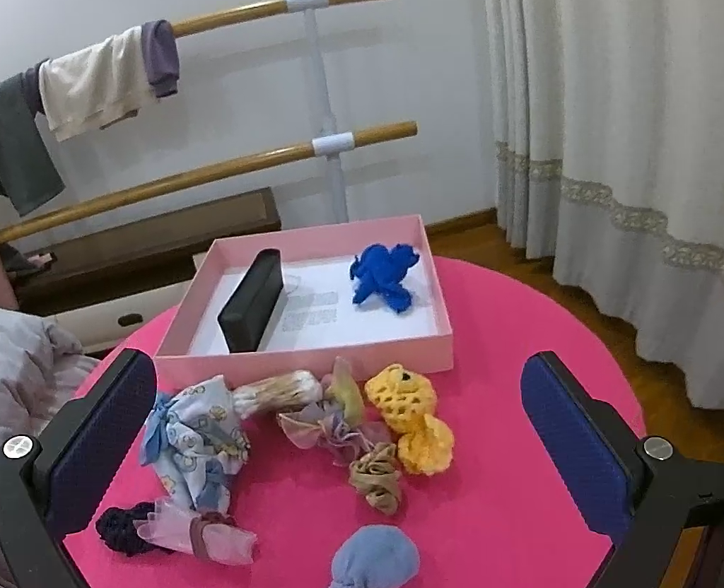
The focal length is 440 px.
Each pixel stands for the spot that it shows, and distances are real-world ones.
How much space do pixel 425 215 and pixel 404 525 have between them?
70.06 inches

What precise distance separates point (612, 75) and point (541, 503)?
1162mm

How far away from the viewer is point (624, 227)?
1112 millimetres

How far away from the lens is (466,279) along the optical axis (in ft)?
1.67

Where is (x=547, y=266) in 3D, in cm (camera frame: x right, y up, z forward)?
(76.7, 9.3, 169.1)

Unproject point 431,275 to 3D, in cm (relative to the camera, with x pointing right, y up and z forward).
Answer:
(7.5, 1.9, 47.1)

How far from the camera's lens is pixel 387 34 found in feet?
4.74

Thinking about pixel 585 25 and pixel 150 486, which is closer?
pixel 150 486

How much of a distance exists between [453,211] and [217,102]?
1.16 metres

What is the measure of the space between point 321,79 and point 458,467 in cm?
122.8

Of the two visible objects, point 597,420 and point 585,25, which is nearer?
point 597,420

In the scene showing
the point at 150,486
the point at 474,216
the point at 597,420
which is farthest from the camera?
the point at 474,216

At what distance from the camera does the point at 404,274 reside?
1.586ft

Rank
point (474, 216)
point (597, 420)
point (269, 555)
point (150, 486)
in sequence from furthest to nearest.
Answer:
point (474, 216) → point (150, 486) → point (269, 555) → point (597, 420)

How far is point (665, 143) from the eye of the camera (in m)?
0.90

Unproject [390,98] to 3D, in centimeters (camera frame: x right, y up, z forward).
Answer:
(12.0, 76.3, 159.6)

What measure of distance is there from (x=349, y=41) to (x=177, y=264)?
40.23 inches

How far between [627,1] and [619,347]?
1.03m

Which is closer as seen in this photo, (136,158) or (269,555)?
(269,555)

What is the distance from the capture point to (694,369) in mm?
969

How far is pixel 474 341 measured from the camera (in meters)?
0.42

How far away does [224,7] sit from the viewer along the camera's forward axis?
1.22 metres

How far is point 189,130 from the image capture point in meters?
1.43
